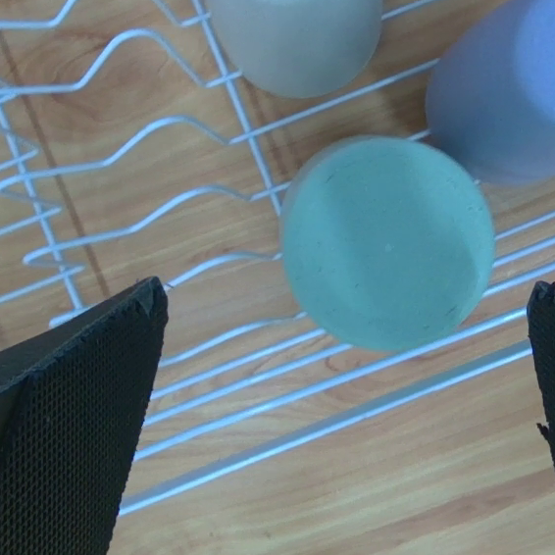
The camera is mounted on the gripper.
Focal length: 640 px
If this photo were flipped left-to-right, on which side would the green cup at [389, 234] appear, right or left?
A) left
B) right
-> A
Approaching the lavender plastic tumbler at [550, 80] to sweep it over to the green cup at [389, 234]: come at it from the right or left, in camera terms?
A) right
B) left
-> A
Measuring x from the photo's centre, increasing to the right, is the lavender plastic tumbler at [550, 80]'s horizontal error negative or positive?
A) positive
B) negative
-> A
